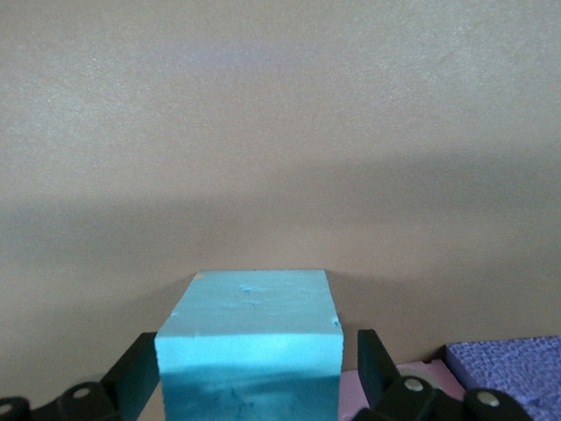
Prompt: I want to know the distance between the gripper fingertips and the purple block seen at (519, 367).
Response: 122 mm

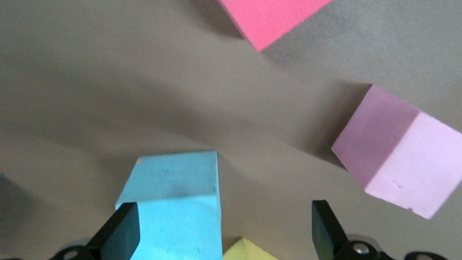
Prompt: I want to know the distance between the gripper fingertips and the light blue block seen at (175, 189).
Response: 42 mm

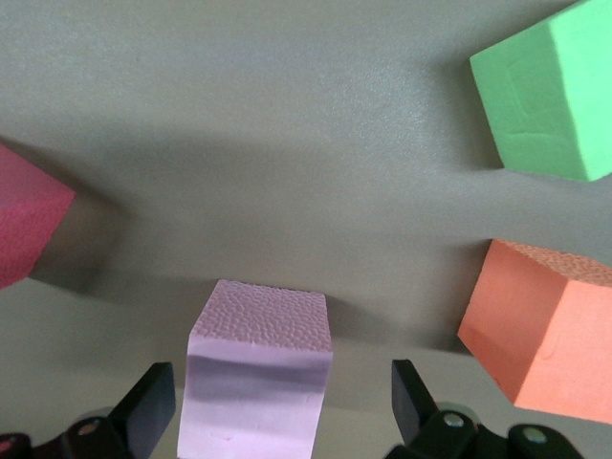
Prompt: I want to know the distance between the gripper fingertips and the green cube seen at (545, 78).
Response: 155 mm

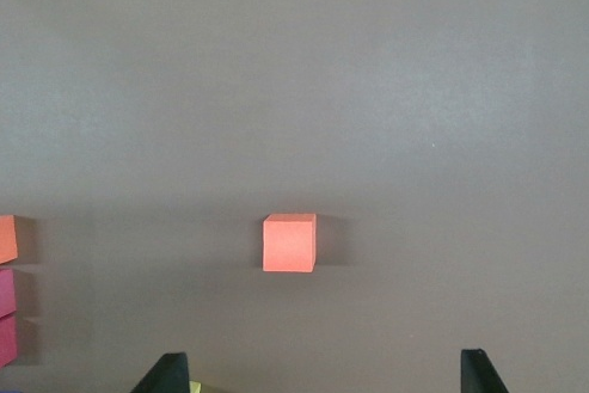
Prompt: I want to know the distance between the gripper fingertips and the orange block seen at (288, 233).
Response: 397 mm

